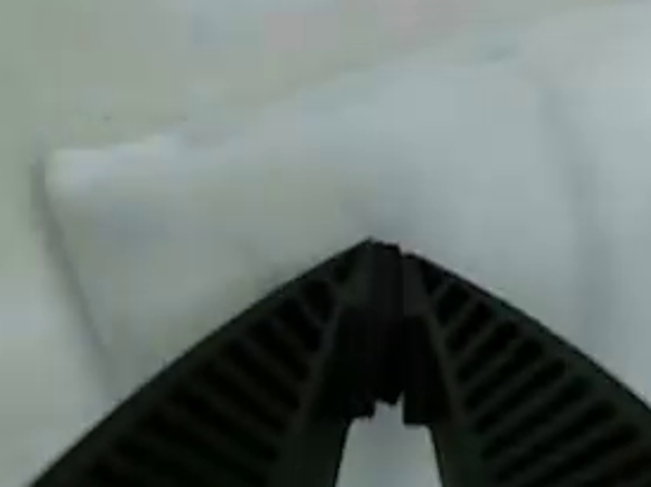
between the spot at pixel (210, 281) and the spot at pixel (181, 395) which is further from camera the spot at pixel (210, 281)
Could you estimate how far the spot at pixel (89, 241) is from the camera (cm)? 15.9cm
Guess how far the spot at pixel (595, 471) is from the lens. Answer in cm. 9.4cm
